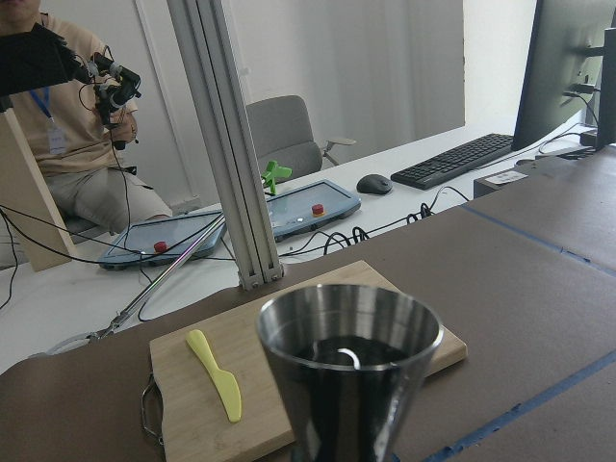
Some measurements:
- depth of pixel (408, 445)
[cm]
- approx. 41.4 cm
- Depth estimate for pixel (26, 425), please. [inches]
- approx. 20.6 in
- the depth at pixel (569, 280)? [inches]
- approx. 23.2 in
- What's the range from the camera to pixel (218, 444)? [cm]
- approx. 43.2 cm
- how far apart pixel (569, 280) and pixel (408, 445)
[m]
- approx. 0.334 m
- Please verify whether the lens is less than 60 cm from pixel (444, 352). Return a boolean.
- true
